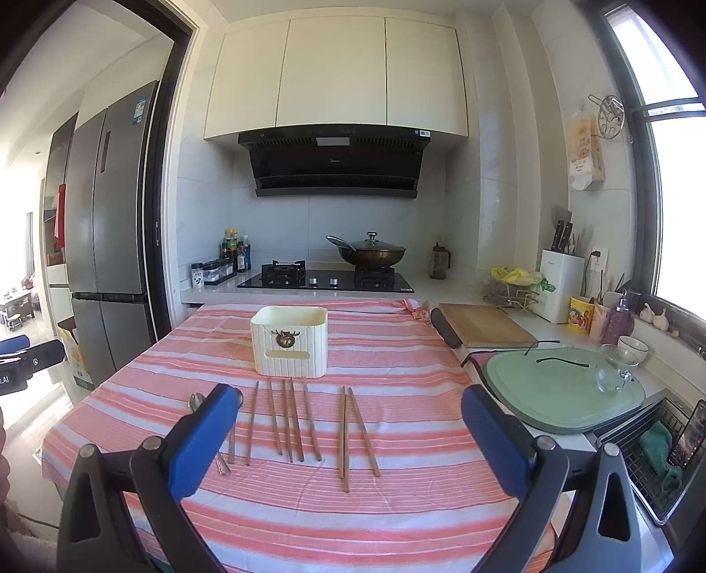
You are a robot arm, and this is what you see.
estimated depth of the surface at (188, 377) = 52.9 cm
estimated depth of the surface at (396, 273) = 146.2 cm
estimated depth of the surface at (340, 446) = 38.4 cm
